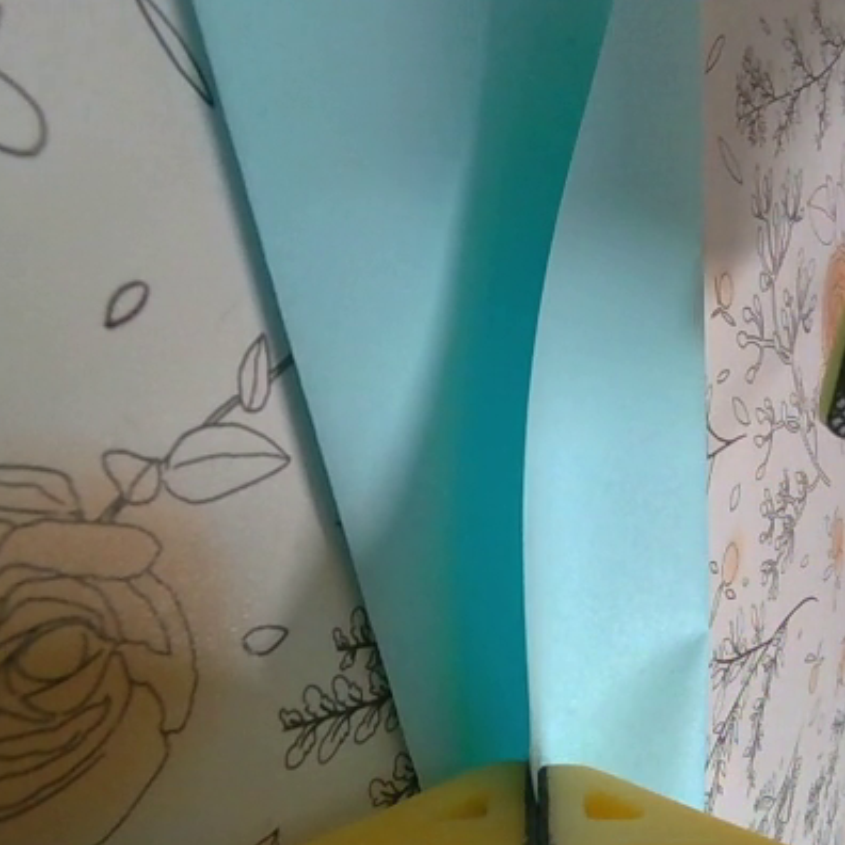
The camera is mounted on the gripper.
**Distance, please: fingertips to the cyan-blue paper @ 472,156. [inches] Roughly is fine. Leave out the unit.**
3

